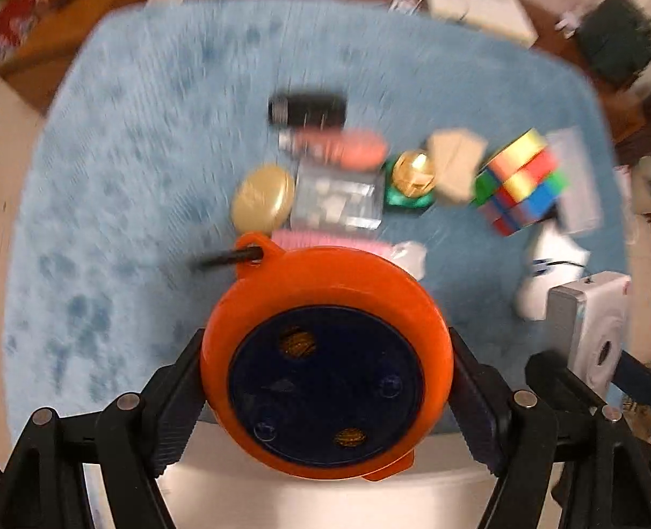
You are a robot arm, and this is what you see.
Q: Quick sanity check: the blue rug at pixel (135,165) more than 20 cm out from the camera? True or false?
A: True.
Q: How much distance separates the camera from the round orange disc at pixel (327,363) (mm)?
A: 83
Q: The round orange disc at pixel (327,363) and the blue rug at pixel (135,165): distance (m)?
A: 0.251
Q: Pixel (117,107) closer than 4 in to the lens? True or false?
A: False.
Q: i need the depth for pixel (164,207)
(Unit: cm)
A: 23.6
